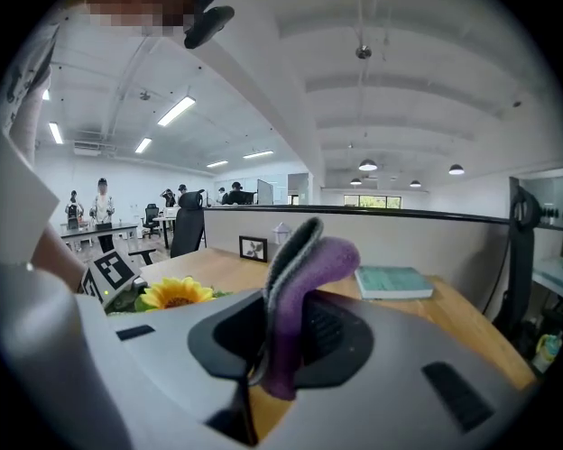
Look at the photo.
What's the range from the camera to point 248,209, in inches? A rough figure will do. That's 26 inches.
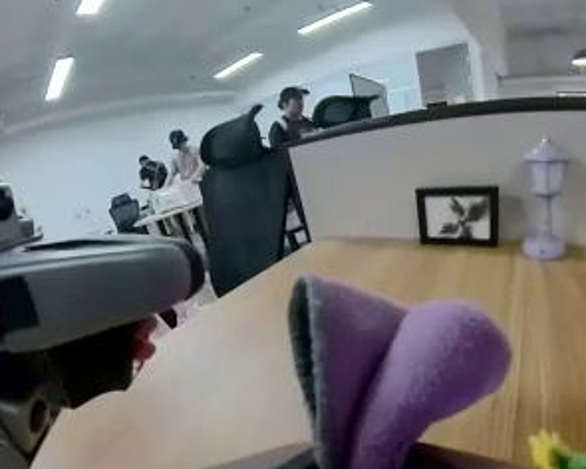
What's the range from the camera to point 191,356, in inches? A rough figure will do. That's 15 inches.
